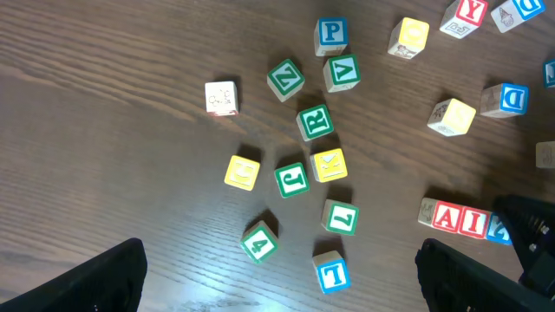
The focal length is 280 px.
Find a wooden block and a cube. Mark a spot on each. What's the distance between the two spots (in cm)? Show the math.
Wooden block: at (330, 31), depth ≈ 29.6 cm
Cube: at (286, 78), depth ≈ 29.3 cm
Difference in the image plane ≈ 6.9 cm
Depth difference = 29.6 − 29.3 = 0.3 cm
Straight-line distance = √(difference in the image plane² + depth difference²) = √(6.9² + 0.3²) = 6.9 cm
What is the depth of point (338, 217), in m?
0.291
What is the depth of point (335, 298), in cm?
31.8
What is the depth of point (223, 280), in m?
0.314
